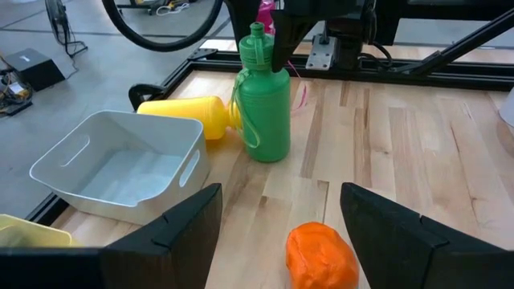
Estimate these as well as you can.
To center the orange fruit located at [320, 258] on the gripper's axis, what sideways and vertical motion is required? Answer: 4.4 cm to the right; 11.8 cm down
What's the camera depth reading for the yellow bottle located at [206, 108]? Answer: about 41.2 cm
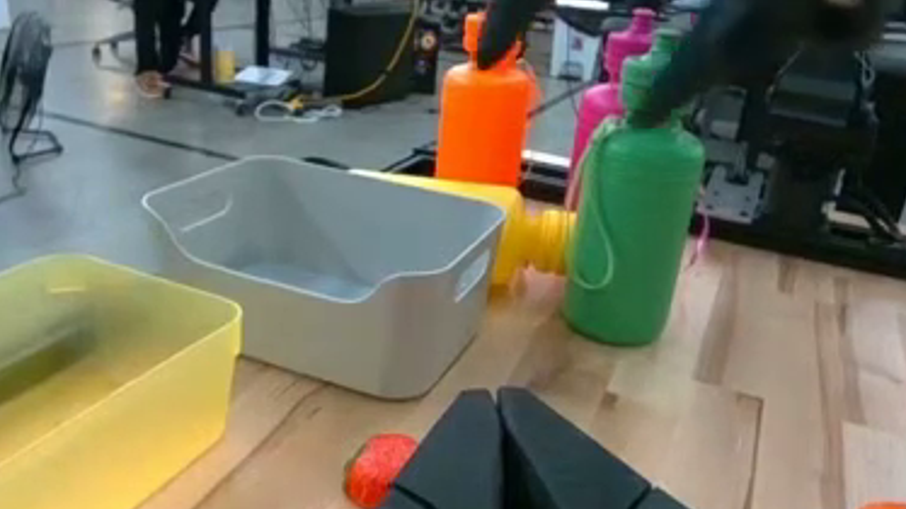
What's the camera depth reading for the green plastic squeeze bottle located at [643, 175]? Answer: about 46.8 cm
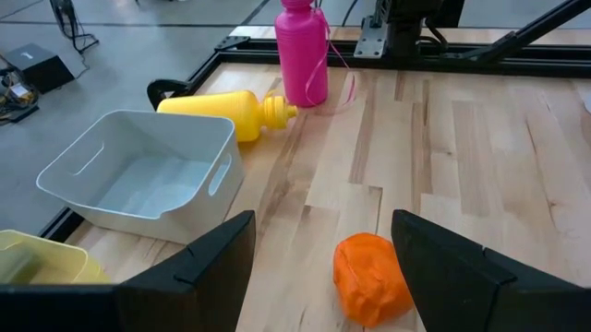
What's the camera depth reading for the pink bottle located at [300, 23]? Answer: about 39.8 cm
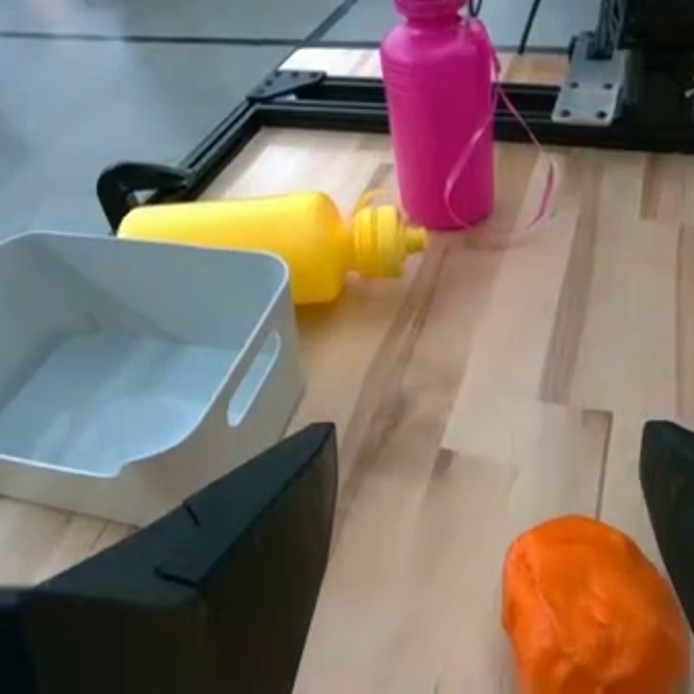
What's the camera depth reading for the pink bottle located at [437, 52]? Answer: about 40.9 cm
